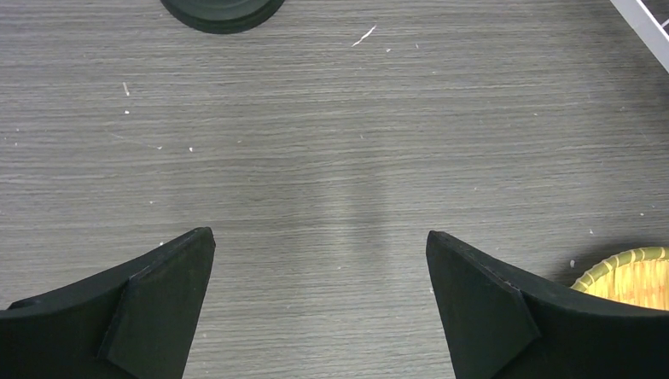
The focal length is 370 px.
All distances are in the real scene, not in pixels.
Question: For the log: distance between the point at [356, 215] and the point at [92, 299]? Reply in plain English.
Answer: Looks like 215mm.

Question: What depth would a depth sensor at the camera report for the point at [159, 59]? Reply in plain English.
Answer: Its depth is about 277mm.

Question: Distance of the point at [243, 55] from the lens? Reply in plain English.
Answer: 282mm from the camera.

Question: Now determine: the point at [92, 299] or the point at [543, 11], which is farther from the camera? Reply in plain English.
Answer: It's the point at [543, 11].

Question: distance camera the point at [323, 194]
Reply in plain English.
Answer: Approximately 279mm.

